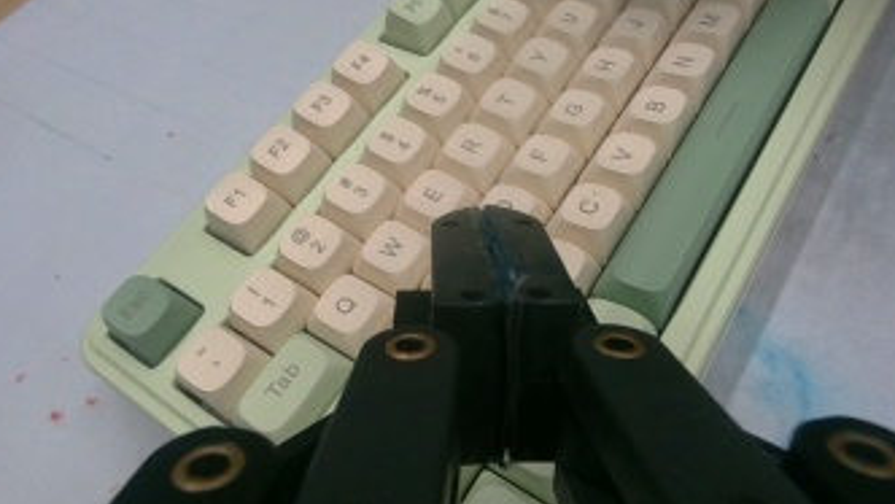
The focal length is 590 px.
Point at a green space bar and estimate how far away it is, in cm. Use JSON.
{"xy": [645, 276], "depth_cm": 13.4}
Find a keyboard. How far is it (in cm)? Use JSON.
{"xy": [607, 101], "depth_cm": 16.3}
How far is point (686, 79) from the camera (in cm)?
15.9
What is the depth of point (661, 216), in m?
0.142
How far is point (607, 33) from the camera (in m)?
0.176
